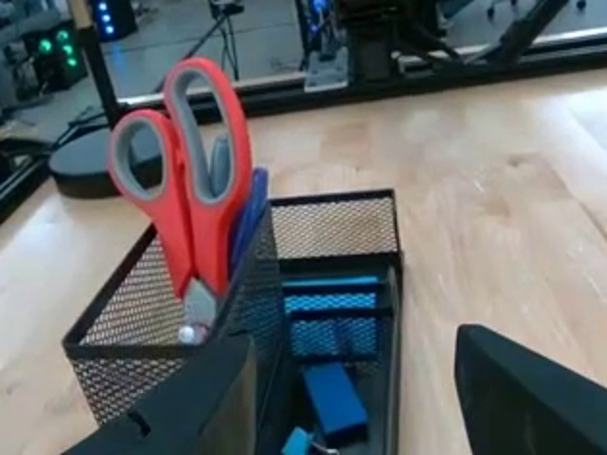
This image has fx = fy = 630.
<question>Find the distance between the blue pen at (253, 218) and the blue binder clip at (303, 446).</question>
<answer>10.5 cm</answer>
<question>Tell me the distance between the camera and the red-handled scissors at (189, 174).</question>
<answer>27.4 cm</answer>
<question>farther from camera: the blue pen at (253, 218) or the surface at (309, 253)?</question>
<answer>the surface at (309, 253)</answer>
<question>Would you say the surface at (580, 442) or the surface at (282, 347) is farther from the camera?</question>
<answer>the surface at (282, 347)</answer>
<question>For the log: distance between the blue eraser at (338, 400) and the red-handled scissors at (189, 174)?</question>
<answer>13.0 cm</answer>
<question>How far is the blue eraser at (338, 400) from where the picture was taken?</question>
<answer>30.3 cm</answer>
